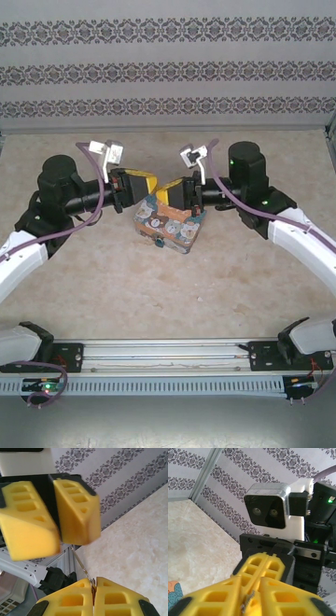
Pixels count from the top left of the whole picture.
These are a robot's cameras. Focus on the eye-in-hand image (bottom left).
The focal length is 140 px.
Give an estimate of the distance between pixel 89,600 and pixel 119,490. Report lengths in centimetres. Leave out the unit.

68.9

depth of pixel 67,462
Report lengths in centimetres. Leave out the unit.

59.7

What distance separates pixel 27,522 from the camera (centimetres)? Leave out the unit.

7.1

